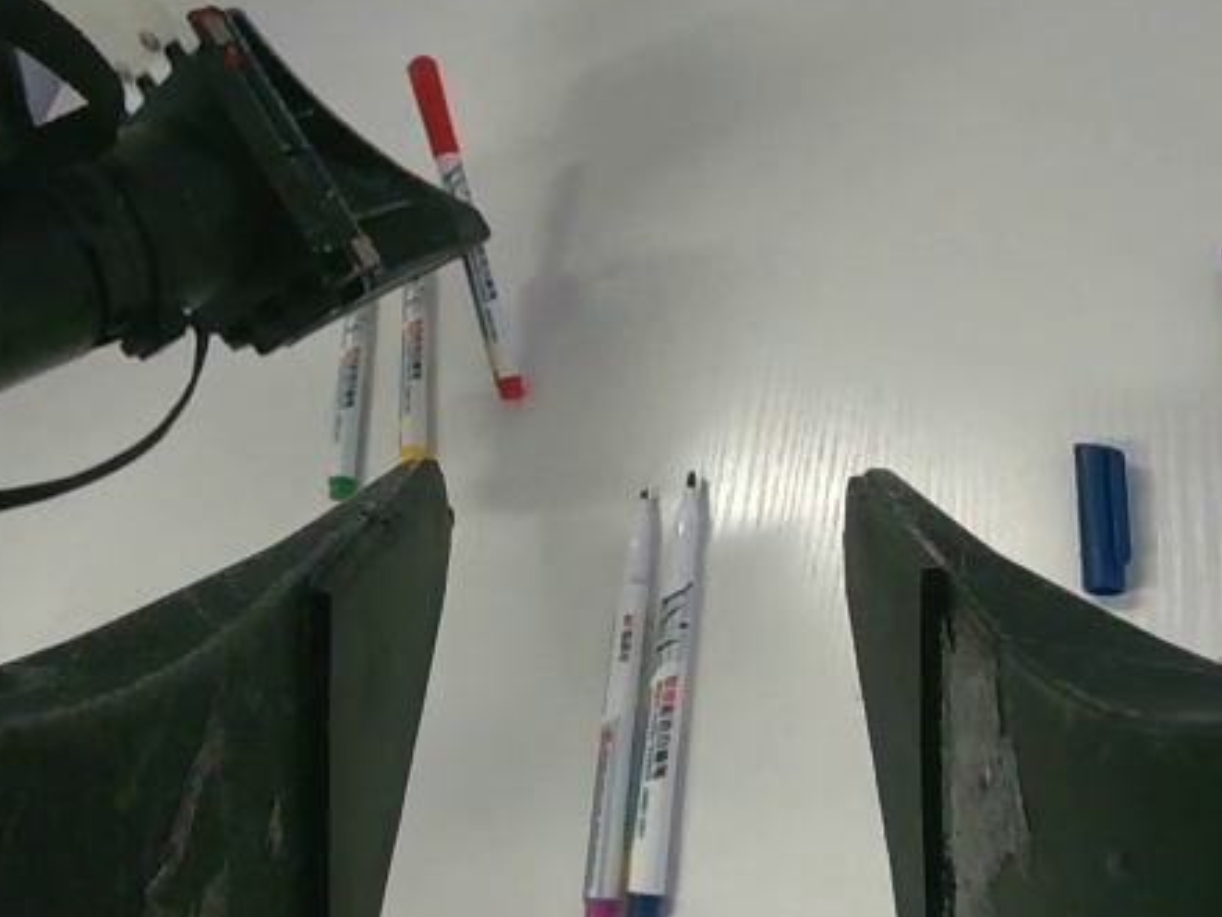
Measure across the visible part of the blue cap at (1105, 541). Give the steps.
Physical size ≈ 4.0 cm
Opposite edges: (1099, 445), (1109, 595)
Size in the image = √((1109 − 1099)² + (595 − 445)²) = 150 px
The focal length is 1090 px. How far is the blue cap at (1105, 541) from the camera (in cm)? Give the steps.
Depth = focal length × physical size / size in the image = 1090 × 4.0 / 150 = 29.1 cm
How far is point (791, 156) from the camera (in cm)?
40.5
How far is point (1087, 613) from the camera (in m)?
0.092
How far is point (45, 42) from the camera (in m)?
0.256
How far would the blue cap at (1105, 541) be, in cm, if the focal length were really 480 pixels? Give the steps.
Depth = focal length × physical size / size in the image = 480 × 4.0 / 150 = 12.8 cm
